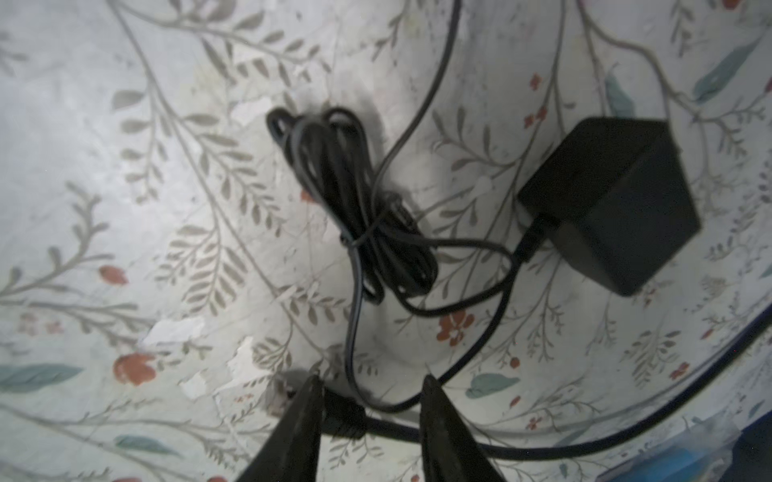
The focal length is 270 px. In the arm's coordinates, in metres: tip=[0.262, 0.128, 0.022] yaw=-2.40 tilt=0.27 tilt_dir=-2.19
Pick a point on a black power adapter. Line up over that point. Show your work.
Black power adapter: pixel (609, 186)
Where the gripper would land: (358, 353)
Error right in the picture ≈ 0.069 m
Error up in the picture ≈ 0.066 m
Picture right, in the arm's axes = (cos(yaw), sin(yaw)) = (cos(-2.40), sin(-2.40)) = (-0.737, -0.675)
Picture up, in the arm's axes = (-sin(yaw), cos(yaw)) = (0.675, -0.737)
Move = error right × picture right + error up × picture up = 0.069 × (-0.737, -0.675) + 0.066 × (0.675, -0.737) = (-0.006, -0.095) m
Goal = tip + move = (0.262, 0.128) + (-0.006, -0.095) = (0.256, 0.033) m
Length of the move = √((-0.006)² + (-0.095)²) = 0.095 m
Already lined up (within 0.02 m)? 0.095 ≥ 0.02, so no
